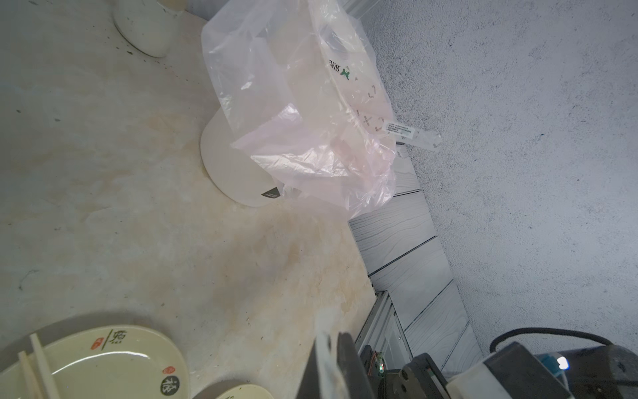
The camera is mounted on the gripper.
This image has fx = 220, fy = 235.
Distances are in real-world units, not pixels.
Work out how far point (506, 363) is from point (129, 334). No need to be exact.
31 cm.

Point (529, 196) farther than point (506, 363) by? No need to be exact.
37 cm.

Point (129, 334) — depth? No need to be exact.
22 cm.

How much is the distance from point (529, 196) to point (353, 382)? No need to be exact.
62 cm.

